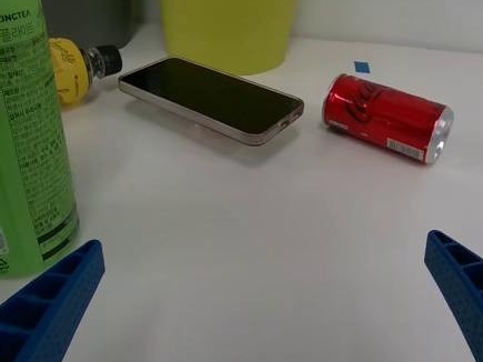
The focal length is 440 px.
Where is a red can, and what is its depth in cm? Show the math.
Position in the image: (421, 129)
Edges: (328, 94), (446, 138)
Span in pixels = √((446 − 328)² + (138 − 94)²) = 126 px
Actual span ≈ 10.9 cm
Distance = focal length × actual span / span in pixels = 440 × 10.9 / 126 = 38.1 cm
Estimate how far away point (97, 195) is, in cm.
31.4
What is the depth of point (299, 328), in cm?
23.2
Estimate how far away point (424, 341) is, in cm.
23.0
